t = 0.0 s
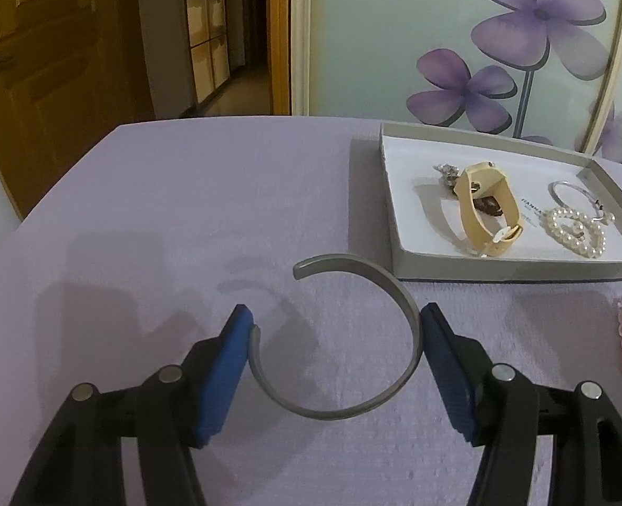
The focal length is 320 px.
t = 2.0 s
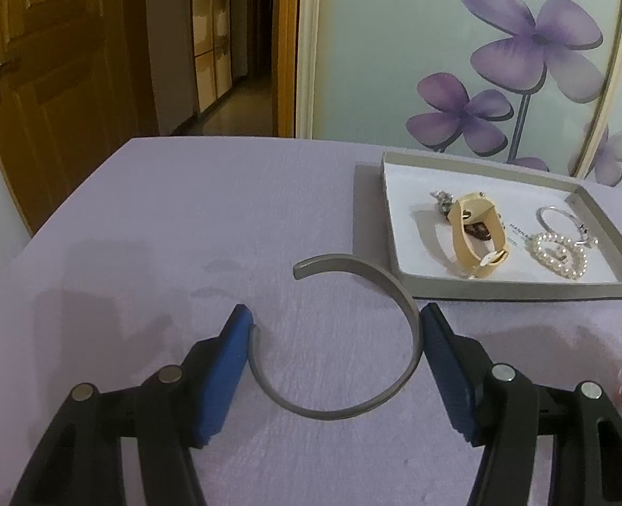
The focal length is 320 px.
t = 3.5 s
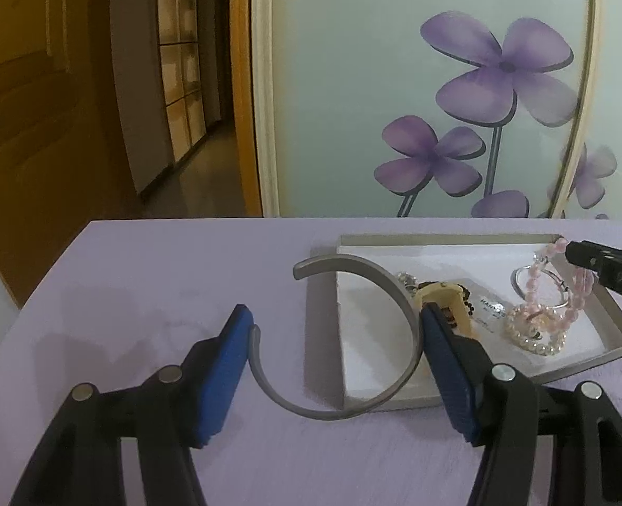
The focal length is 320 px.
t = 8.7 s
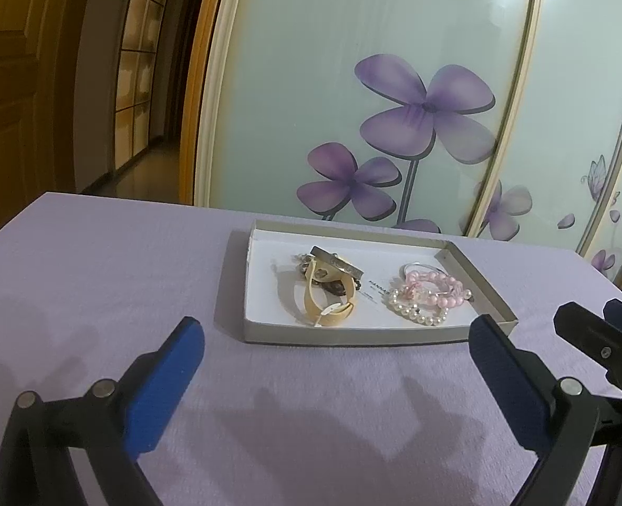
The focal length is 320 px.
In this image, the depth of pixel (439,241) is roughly 45.9 cm.
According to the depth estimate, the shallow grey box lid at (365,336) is 27.4 cm from the camera.
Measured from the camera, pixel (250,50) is 62.4 cm away.
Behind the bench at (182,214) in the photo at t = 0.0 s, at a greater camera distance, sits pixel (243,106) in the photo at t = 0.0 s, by 226.6 cm.
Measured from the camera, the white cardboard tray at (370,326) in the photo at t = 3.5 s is 27.3 cm away.
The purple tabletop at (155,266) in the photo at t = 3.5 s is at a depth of 34.3 cm.
